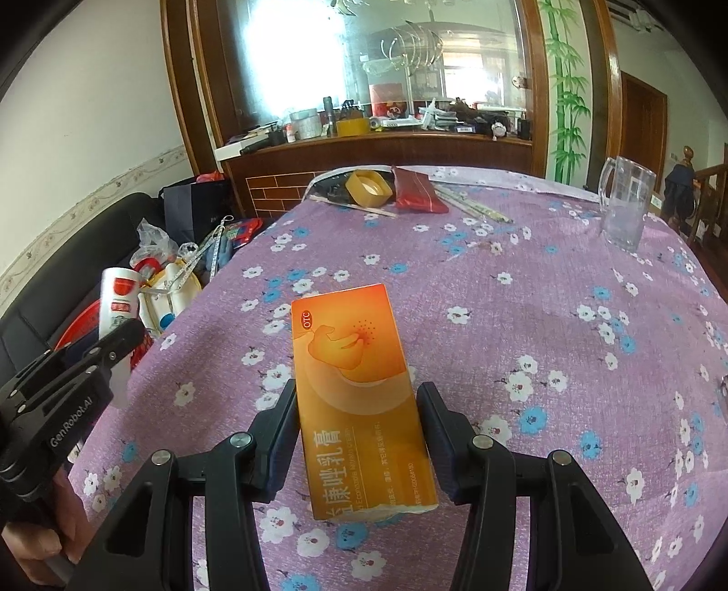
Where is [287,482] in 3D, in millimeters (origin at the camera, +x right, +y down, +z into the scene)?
(-45, 107, 149)

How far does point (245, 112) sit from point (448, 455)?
57.38 inches

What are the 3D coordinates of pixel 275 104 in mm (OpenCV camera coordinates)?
(-366, -921, 929)

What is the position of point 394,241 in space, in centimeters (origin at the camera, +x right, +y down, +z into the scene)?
(4.6, -9.3, 35.2)

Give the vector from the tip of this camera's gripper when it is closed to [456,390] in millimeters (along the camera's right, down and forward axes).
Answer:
(69, 19, 56)

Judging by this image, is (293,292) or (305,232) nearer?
(293,292)

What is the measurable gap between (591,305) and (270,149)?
1044 millimetres

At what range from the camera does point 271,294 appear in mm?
299

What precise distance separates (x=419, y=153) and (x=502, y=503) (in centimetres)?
82.6

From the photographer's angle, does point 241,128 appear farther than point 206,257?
Yes

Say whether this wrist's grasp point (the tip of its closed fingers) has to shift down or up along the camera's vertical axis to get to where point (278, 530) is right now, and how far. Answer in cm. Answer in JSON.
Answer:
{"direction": "down", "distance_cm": 9.4}

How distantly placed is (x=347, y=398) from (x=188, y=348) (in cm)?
22.4

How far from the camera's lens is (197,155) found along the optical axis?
106.8 centimetres

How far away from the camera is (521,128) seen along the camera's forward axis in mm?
563

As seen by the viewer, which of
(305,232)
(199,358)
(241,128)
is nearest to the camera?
(199,358)

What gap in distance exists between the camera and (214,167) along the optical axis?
3.890 feet

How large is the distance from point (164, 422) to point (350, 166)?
83.9 cm

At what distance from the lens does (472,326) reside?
0.23m

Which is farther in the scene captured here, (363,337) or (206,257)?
(206,257)

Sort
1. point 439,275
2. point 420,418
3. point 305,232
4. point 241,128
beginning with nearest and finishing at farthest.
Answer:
point 420,418
point 439,275
point 305,232
point 241,128

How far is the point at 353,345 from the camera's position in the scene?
0.12 m

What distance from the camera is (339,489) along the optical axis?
0.08 meters

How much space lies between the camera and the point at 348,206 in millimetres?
450

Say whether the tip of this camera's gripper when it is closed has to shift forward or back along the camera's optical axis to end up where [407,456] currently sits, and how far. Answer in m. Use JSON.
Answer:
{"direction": "back", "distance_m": 0.040}

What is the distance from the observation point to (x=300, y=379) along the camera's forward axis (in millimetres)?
108

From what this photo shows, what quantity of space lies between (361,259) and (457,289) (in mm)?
120

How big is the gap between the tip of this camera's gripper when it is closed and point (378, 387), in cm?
2.6
